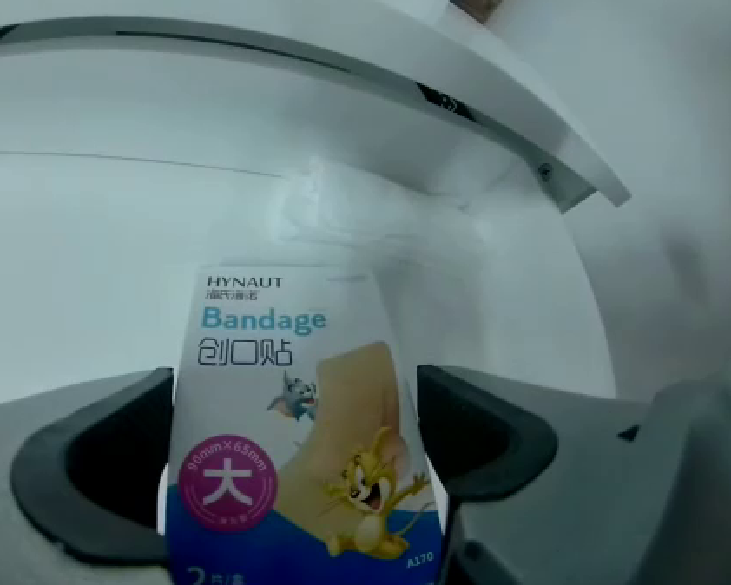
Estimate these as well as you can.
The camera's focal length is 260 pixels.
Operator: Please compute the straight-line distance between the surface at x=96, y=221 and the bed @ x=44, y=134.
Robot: I can't tell, because I don't see any bed.
Operator: At which pixel can you see the flat bandage packet, and how far away, in centimeters?
Robot: x=290, y=393, 9.4 cm
Operator: Between the surface at x=389, y=254 and the surface at x=523, y=197, what's the distance?
Robot: Looks like 11.8 cm.
